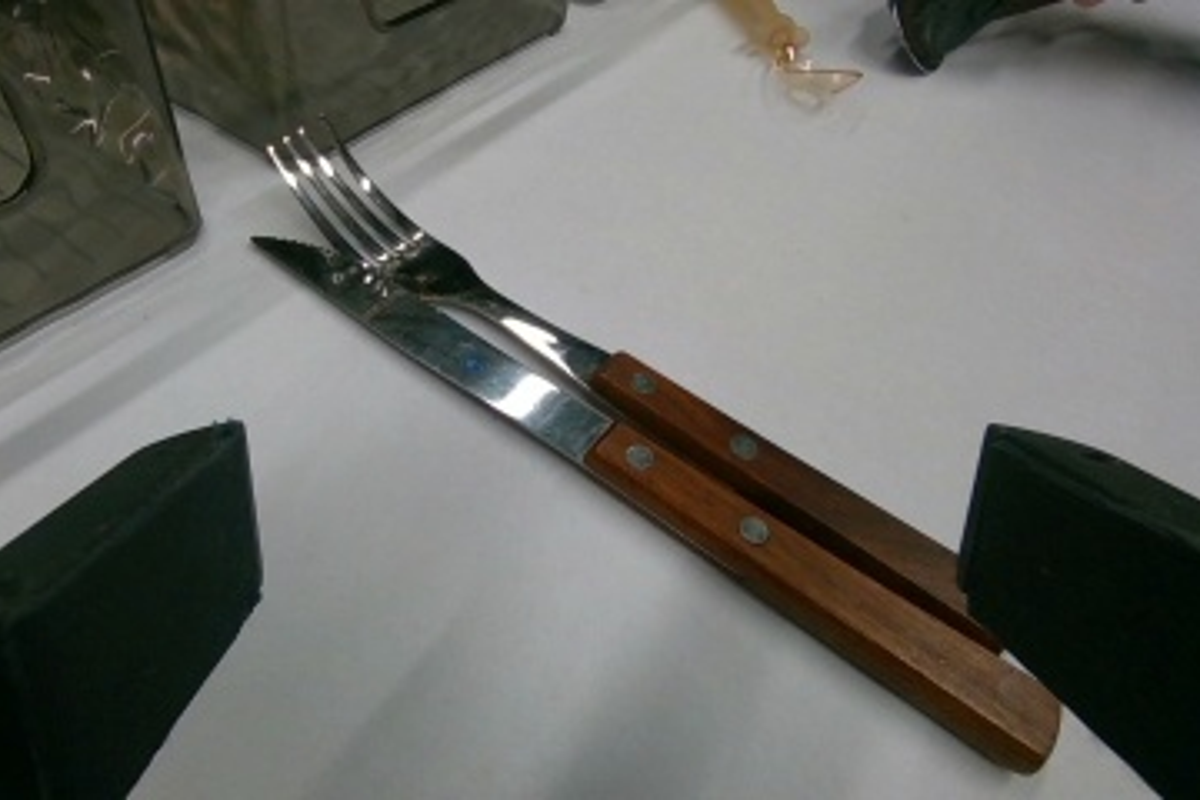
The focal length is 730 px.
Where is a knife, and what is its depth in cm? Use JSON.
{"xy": [941, 675], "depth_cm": 13.1}
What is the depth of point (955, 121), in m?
0.292
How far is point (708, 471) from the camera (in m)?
0.160
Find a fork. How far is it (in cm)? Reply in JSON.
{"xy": [368, 228], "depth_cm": 19.9}
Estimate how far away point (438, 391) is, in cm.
17.0
